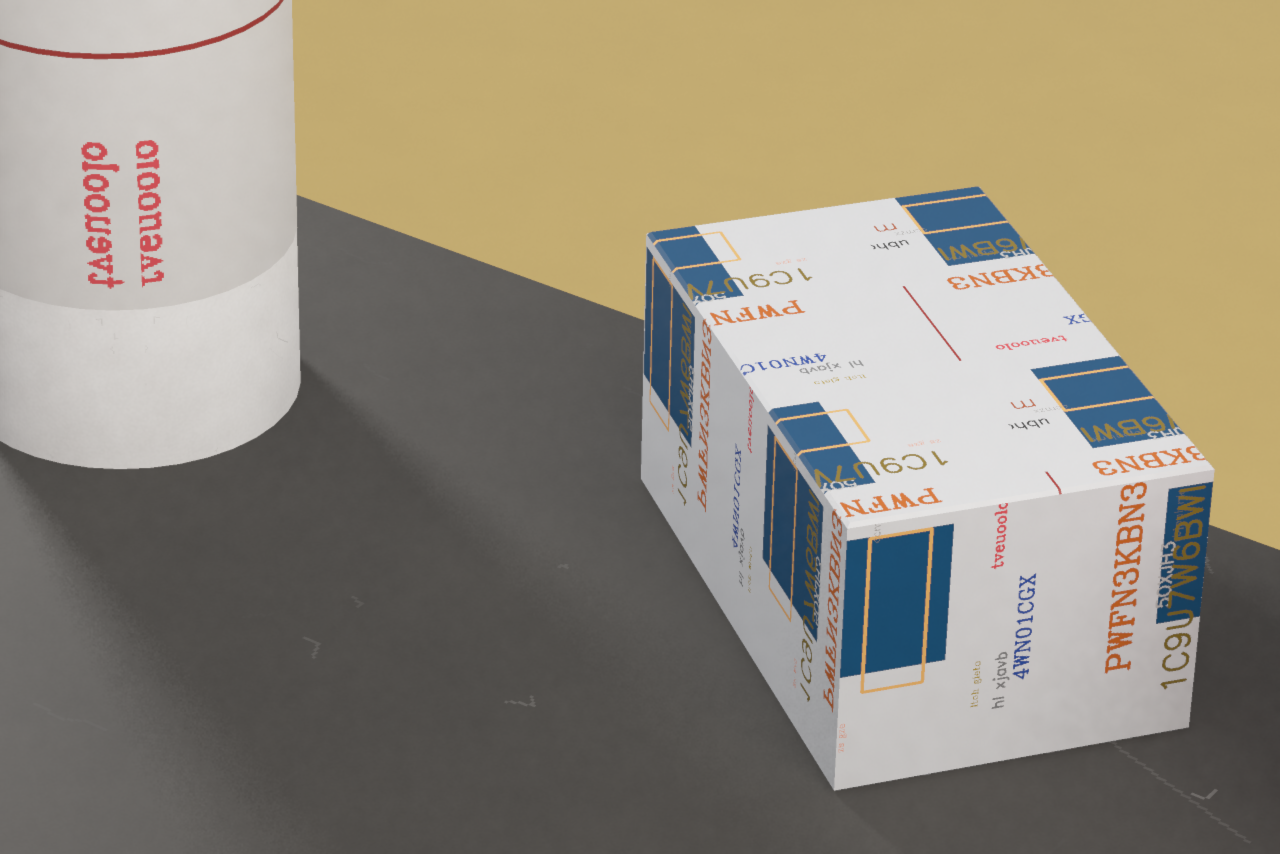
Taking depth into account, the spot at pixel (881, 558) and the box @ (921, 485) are 17 mm apart.
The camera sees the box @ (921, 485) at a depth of 853 mm.
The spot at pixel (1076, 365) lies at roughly 894 mm from the camera.
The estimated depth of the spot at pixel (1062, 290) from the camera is 921 mm.
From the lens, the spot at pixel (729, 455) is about 906 mm away.
